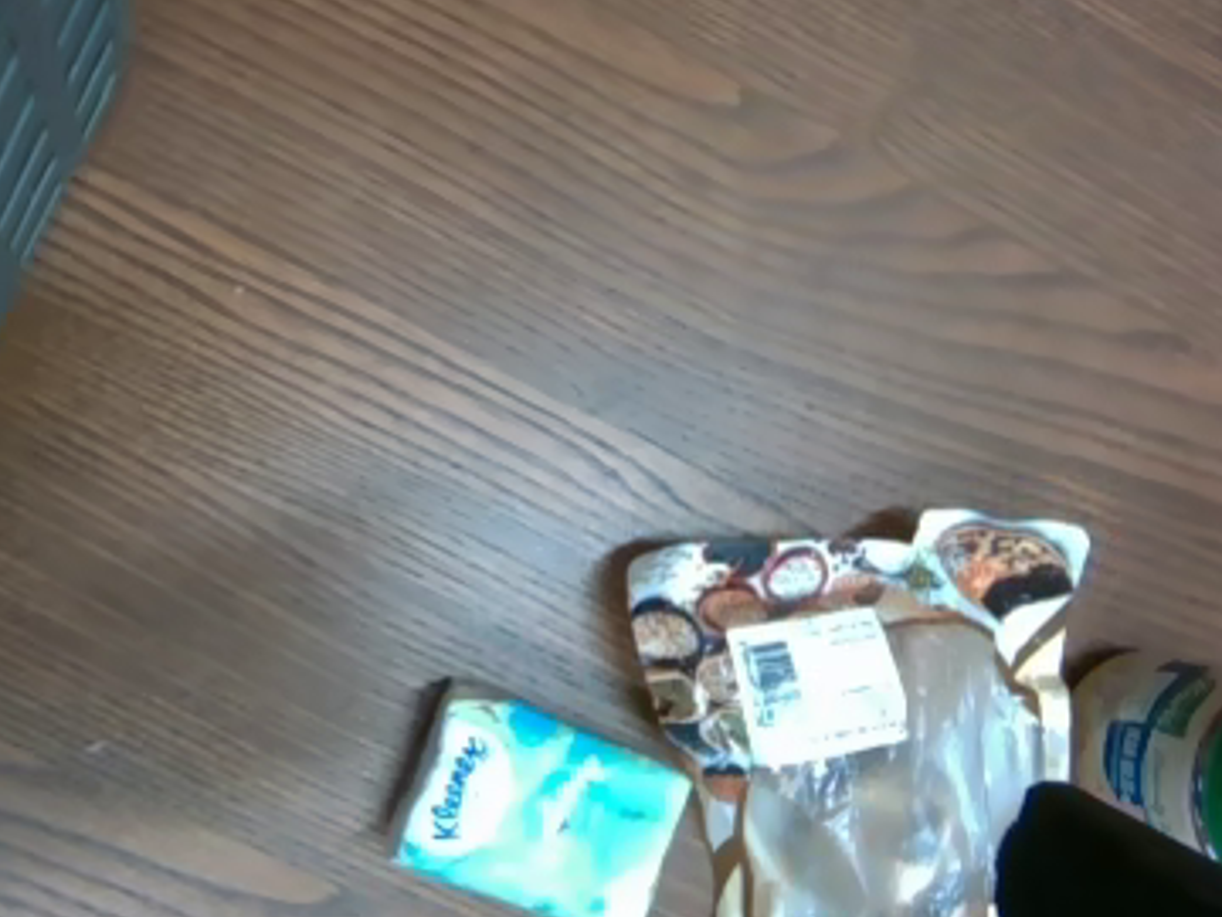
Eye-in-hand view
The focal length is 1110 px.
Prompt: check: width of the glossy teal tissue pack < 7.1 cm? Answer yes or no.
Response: Yes

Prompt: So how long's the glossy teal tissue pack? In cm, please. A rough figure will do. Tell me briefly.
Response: Around 7 cm long.

